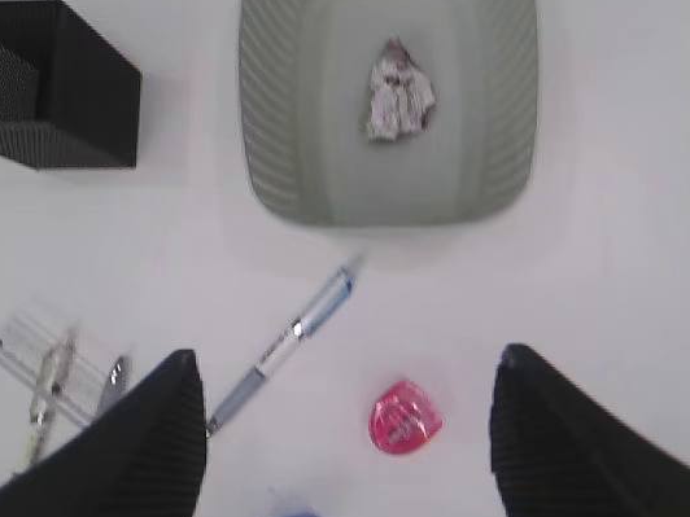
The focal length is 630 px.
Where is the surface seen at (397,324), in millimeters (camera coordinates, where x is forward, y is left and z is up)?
(406, -33, -42)

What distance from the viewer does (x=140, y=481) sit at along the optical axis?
88 mm

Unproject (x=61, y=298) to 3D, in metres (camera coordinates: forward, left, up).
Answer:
(0.428, 0.188, -0.026)

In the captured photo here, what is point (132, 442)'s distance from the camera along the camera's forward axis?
0.09 m

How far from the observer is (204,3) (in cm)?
44.4

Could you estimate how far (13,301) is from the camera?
16.97 inches

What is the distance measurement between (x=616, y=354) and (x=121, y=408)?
359mm

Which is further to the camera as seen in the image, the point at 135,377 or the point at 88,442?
the point at 135,377

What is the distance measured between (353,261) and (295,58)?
14.2 cm

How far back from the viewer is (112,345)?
0.42 meters

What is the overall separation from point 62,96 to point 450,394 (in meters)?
0.28

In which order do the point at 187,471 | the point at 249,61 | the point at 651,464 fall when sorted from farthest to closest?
the point at 249,61 > the point at 187,471 > the point at 651,464

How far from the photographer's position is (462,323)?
1.322 feet

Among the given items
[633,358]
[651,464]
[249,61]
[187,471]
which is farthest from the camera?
[633,358]

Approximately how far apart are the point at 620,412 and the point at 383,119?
0.753 ft

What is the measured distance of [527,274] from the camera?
0.40m

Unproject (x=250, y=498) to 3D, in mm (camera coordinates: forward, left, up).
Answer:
(405, 58, -149)

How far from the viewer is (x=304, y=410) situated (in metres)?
0.41

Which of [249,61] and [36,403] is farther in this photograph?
[36,403]

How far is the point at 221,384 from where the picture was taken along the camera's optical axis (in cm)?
41.3

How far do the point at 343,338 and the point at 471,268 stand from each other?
0.09 m

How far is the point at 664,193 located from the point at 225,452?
321 mm
